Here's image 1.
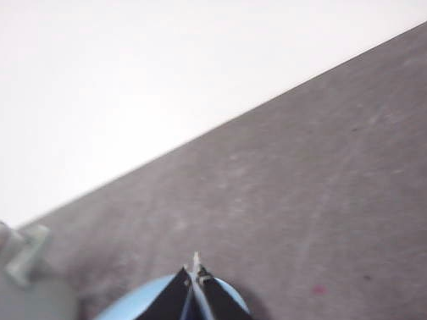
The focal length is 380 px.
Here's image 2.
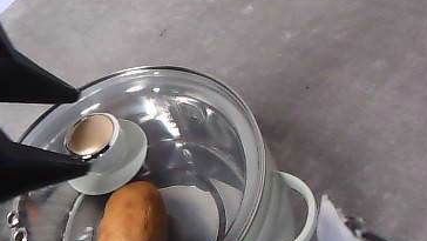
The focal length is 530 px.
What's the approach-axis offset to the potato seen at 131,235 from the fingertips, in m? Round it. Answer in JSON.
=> {"result_m": 0.26}
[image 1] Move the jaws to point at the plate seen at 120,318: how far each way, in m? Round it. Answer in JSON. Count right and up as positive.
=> {"right_m": -0.07, "up_m": -0.17}
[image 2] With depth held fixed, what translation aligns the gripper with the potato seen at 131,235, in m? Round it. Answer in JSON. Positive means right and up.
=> {"right_m": -0.01, "up_m": -0.17}
